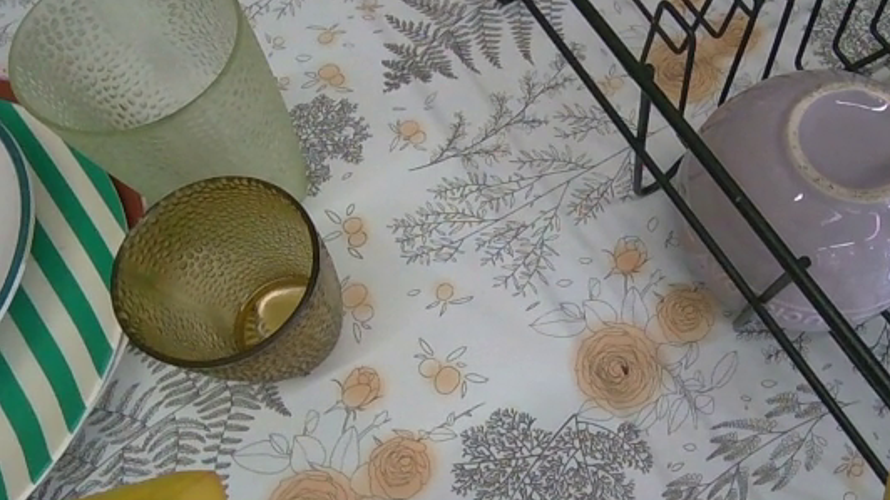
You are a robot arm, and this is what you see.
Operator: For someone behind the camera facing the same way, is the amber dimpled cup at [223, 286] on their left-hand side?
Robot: Yes.
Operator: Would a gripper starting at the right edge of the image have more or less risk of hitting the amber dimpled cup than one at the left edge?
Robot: Less.
